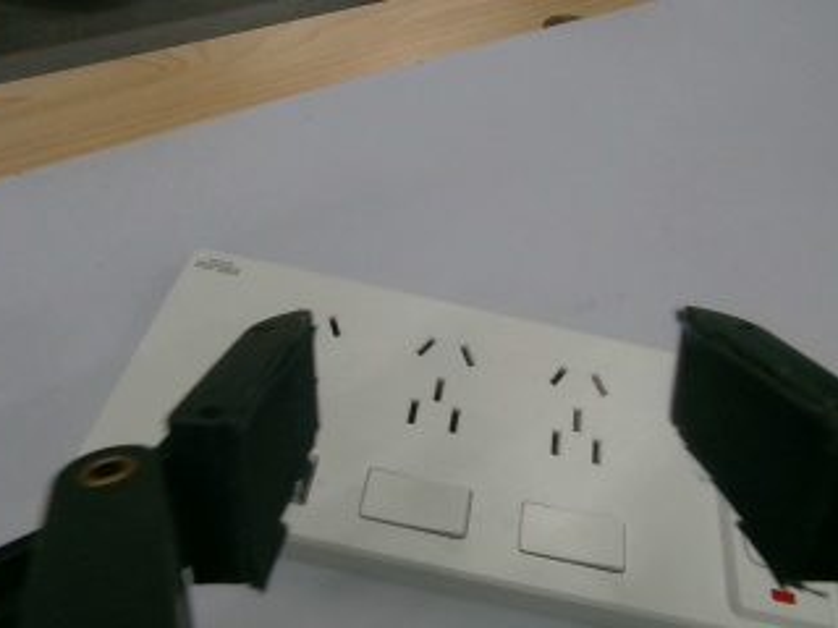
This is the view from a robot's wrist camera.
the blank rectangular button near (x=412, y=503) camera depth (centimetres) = 15.6
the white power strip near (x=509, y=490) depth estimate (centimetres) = 16.2
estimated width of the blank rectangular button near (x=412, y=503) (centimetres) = 1.2
